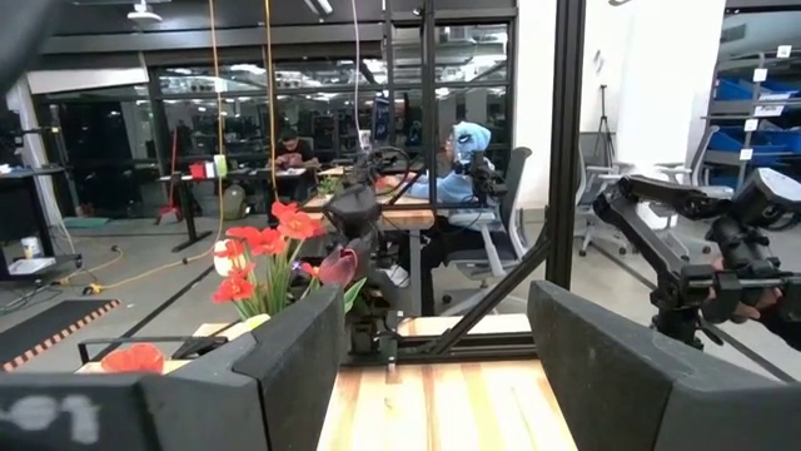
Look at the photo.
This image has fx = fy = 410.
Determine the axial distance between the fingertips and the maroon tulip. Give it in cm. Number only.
28.5
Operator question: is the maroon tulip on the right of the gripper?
No.
